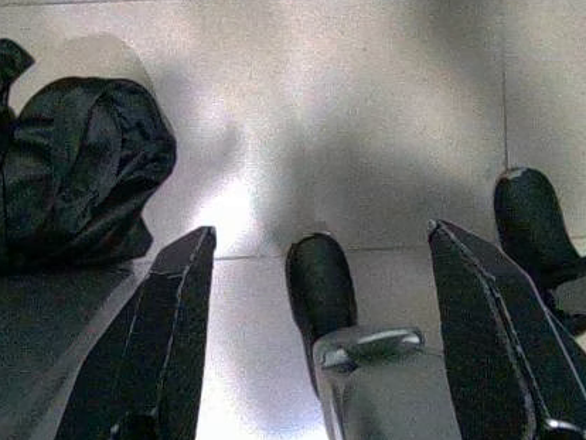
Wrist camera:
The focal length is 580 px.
The depth of point x=457, y=215 minus the depth of point x=409, y=350 comes out to 32.9 centimetres.
Point x=237, y=157 sits 63.9 centimetres from the camera.
Point x=534, y=389 lies at roughly 7.6 centimetres from the camera.
In camera coordinates, point x=98, y=7 has a depth of 60.3 centimetres.
The distance separating point x=98, y=7 and point x=409, y=350 is roughly 48.8 centimetres.
The distance separating point x=237, y=157 and point x=534, y=389 is roughly 57.8 centimetres.
Measured in 3D, the distance from point x=480, y=111 to point x=457, y=215 is 12.1 centimetres.
